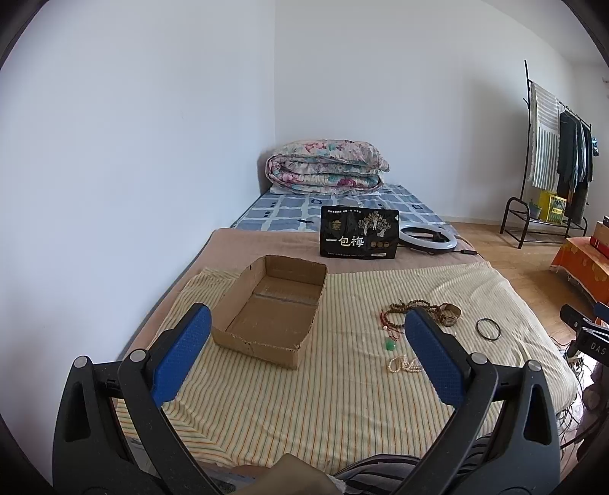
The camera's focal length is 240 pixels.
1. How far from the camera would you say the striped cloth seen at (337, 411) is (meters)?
Looks like 0.279 m.
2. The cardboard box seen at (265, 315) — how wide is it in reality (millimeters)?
I'd put it at 187 mm.
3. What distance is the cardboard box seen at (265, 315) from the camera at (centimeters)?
The cardboard box seen at (265, 315) sits about 46.5 cm away.
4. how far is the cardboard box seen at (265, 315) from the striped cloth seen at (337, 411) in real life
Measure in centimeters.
It comes to 24.8 cm.
